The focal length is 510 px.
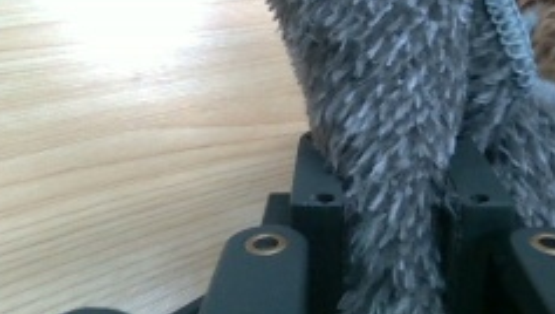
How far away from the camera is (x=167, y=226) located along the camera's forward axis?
0.165m

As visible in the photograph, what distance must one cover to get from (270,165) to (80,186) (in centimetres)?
6.2

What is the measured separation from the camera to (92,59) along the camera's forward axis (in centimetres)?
20.9

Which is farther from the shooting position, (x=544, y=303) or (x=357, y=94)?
(x=357, y=94)

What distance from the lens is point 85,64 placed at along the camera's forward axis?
20.7cm

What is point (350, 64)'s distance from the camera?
3.71 inches

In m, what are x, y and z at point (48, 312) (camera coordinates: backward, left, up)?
(-0.144, 0.061, -0.042)

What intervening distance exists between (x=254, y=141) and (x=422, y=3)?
0.359 feet

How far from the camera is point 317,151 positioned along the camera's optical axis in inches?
3.97

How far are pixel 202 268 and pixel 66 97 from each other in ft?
0.276

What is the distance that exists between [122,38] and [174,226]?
93mm

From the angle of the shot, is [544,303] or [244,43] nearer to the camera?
[544,303]

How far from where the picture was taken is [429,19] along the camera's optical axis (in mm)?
92

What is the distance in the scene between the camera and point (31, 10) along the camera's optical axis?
0.222 m

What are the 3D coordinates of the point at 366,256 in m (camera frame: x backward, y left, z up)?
(-0.087, -0.016, -0.017)

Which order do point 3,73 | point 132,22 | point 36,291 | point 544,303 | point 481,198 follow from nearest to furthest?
point 544,303 → point 481,198 → point 36,291 → point 3,73 → point 132,22

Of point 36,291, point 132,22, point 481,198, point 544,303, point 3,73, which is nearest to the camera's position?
point 544,303

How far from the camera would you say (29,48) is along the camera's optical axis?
0.682 feet

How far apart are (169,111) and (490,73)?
12.7 cm

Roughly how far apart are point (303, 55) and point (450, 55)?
28mm

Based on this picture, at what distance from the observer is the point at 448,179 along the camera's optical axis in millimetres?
88

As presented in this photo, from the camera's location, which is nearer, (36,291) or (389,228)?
(389,228)

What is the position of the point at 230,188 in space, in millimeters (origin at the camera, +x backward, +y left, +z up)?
(-179, 15, -11)
